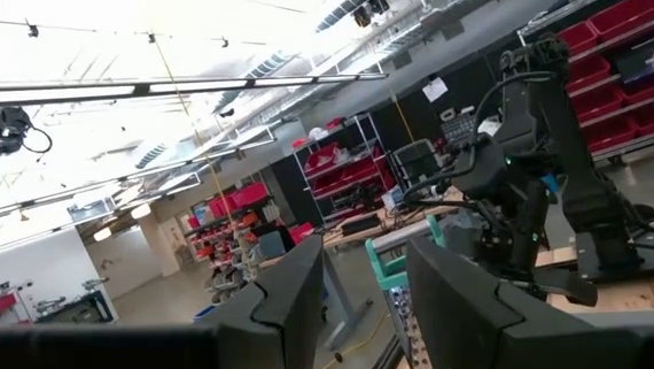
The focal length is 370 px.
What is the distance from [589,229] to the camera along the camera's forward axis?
0.620 meters

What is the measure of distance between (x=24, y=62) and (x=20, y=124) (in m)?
0.743

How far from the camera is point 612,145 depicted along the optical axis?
3570 mm

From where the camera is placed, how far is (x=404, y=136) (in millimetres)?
4727

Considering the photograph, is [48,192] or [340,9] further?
[48,192]

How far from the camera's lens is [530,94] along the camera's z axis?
51.8 cm

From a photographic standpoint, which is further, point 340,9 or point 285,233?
point 340,9

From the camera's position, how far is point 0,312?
4304mm

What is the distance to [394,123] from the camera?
4777 mm

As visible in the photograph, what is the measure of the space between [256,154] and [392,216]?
331.5cm

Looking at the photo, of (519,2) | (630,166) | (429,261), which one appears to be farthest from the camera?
(519,2)

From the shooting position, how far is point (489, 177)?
1.337ft

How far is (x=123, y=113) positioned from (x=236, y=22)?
5.727 feet

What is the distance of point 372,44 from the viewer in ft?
15.433

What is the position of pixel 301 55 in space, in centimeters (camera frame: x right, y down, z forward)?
(-31.5, -157.7, 459.0)

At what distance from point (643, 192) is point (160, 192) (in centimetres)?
530.8

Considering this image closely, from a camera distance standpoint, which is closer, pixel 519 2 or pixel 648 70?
pixel 648 70

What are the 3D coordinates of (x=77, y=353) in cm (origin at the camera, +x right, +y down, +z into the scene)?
(-2.4, 1.6, 3.5)

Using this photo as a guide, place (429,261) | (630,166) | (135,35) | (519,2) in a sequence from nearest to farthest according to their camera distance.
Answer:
(429,261)
(135,35)
(630,166)
(519,2)

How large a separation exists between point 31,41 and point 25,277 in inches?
119.93

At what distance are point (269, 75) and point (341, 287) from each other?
2727 mm

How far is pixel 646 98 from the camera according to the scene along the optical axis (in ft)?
11.093

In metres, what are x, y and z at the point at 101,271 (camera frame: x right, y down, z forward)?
(-2.893, 1.120, 4.762)
